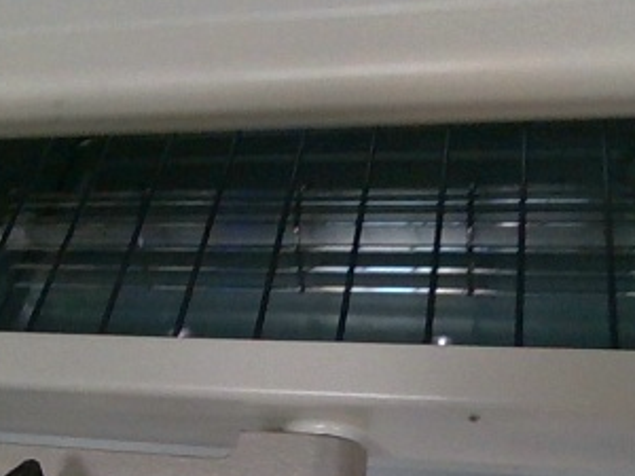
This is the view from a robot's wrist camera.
Q: Estimate how far pixel <629, 68> lies from pixel <623, 438> in the physical scene. Use centimetres. Tell me briefly.
A: About 4.4 cm, straight-line.
Q: Could you tell me how far apart pixel <303, 383> and pixel <178, 434> really are? Use centimetres. Tell me briefly.
A: roughly 2.4 cm
Q: If I'm looking through this camera, how far away is pixel <363, 409>? Use centimetres. Tell me briefly.
A: The camera is 10.1 cm from pixel <363, 409>.
Q: Please compute the straight-line distance between pixel <363, 409> and pixel <166, 417>. Use centimetres. Tell me briefly.
A: approx 2.7 cm
